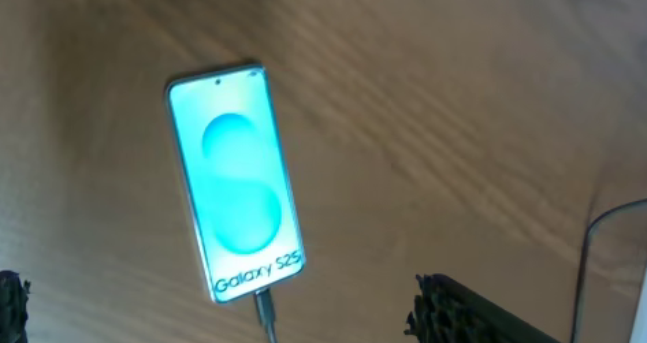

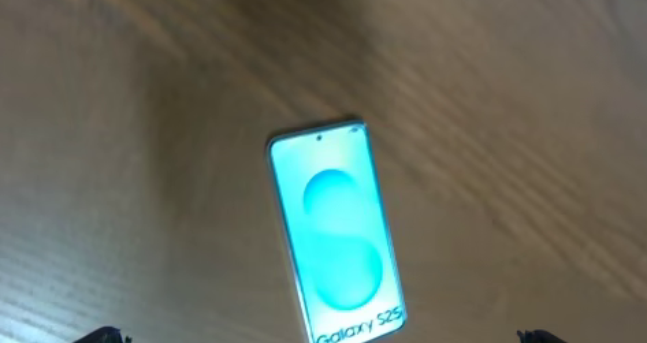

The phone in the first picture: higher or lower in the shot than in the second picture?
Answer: higher
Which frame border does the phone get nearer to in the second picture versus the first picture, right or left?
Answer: right
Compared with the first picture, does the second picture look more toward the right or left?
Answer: left
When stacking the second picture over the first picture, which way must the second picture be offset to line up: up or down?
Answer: up
